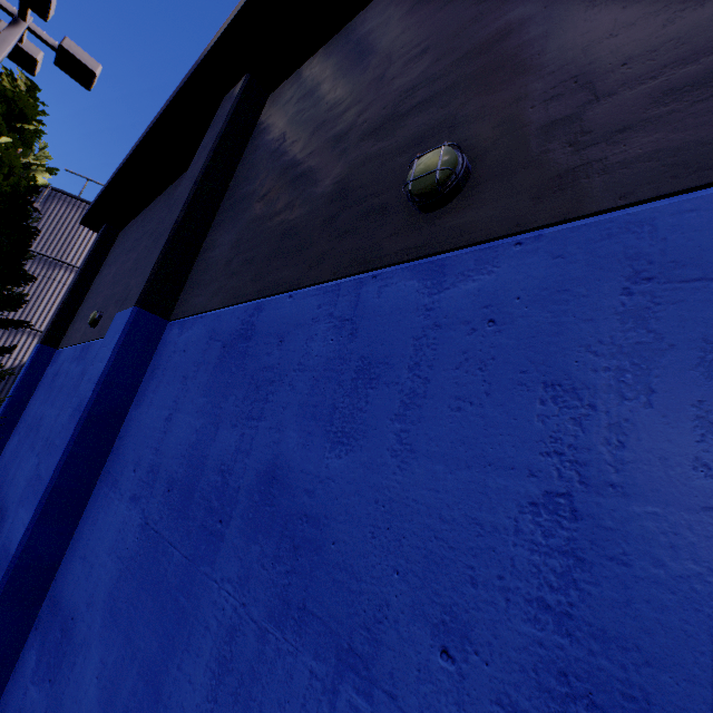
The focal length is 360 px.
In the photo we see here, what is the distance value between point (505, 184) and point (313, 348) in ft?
5.70

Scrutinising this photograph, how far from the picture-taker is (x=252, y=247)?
4500mm

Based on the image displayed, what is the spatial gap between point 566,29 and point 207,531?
175 inches

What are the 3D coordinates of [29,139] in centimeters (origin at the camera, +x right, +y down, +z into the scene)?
(-970, -643, 1058)

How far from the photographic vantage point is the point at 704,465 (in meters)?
1.19

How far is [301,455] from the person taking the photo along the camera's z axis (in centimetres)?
246

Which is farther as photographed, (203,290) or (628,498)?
(203,290)

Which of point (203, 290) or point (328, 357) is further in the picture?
point (203, 290)

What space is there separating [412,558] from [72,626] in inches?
161

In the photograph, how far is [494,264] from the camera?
2049 millimetres

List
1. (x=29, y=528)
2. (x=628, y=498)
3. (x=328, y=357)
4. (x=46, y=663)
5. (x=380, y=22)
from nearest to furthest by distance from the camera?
(x=628, y=498), (x=328, y=357), (x=46, y=663), (x=29, y=528), (x=380, y=22)

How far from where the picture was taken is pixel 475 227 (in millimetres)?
2250

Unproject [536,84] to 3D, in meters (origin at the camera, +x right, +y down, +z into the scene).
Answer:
(1.21, -1.83, 2.40)

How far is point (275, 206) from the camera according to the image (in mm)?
4539

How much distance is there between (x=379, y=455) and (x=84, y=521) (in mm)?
4633

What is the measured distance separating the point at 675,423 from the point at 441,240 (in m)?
1.62

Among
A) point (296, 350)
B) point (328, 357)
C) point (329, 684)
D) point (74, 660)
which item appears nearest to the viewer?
point (329, 684)

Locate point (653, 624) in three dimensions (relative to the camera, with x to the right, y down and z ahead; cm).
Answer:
(94, 85, 113)

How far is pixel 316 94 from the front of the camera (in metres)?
5.22

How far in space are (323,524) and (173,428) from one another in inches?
102

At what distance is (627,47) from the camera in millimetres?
2043

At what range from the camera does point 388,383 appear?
7.24 ft

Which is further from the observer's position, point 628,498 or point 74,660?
point 74,660
